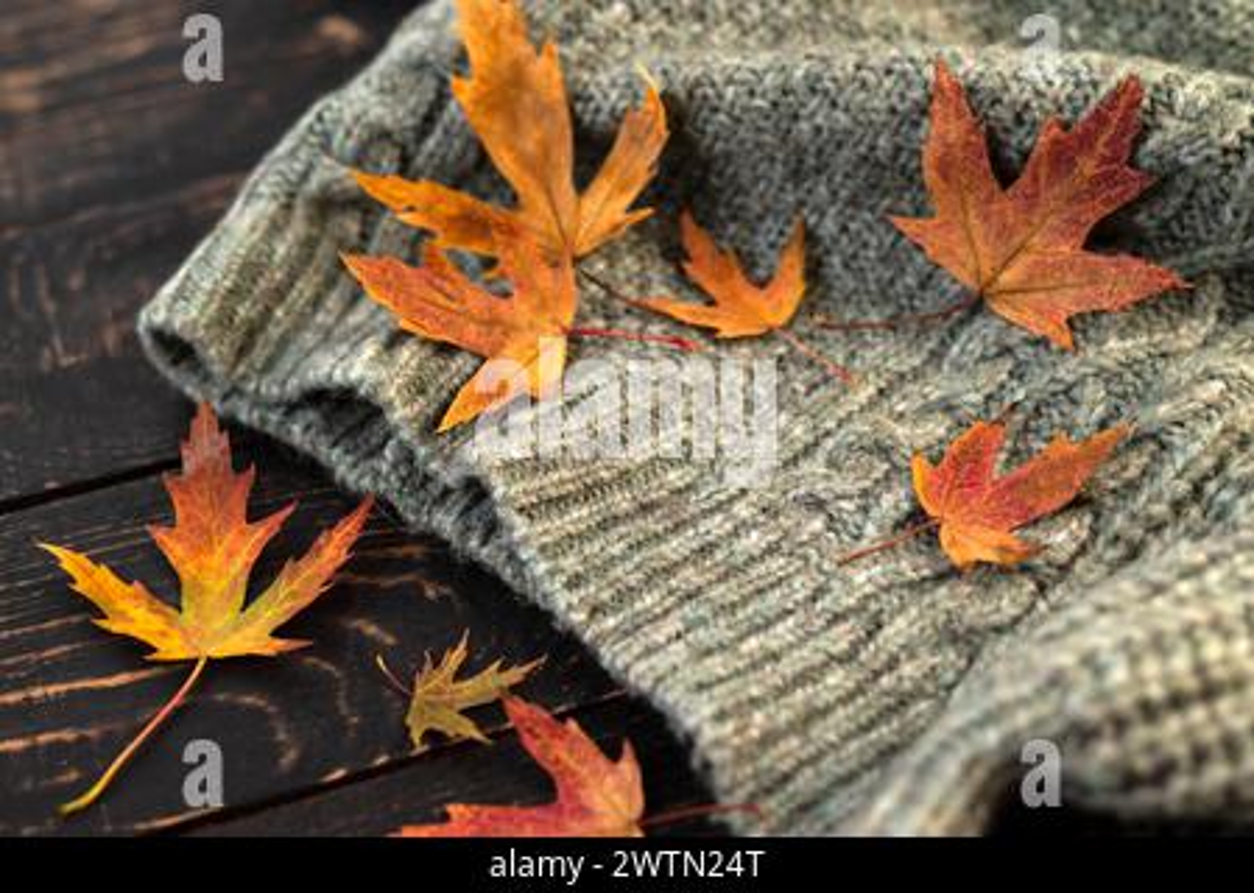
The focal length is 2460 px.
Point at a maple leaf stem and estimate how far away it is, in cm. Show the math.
Pixel: (897, 319)
Endpoints: (819, 325), (978, 302)
Size in the image = sqrt((978 - 819)^2 + (325 - 302)^2) = 161 px
Actual size: about 4.4 cm
Depth = focal length * actual size / size in the image = 2460 * 4.4 / 161 = 67.2 cm
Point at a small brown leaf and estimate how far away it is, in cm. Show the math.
Pixel: (456, 696)
Endpoints: (406, 724), (540, 659)
Size in the image = sqrt((540 - 406)^2 + (724 - 659)^2) = 149 px
Actual size: about 3.7 cm
Depth = focal length * actual size / size in the image = 2460 * 3.7 / 149 = 61.1 cm
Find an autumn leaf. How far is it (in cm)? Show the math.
Pixel: (208, 576)
Endpoints: (62, 810), (252, 470)
Size in the image = sqrt((252 - 62)^2 + (810 - 470)^2) = 389 px
Actual size: about 10.0 cm
Depth = focal length * actual size / size in the image = 2460 * 10.0 / 389 = 63.2 cm
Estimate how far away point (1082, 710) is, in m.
0.516
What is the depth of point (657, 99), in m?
0.666
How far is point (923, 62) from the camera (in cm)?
65.8
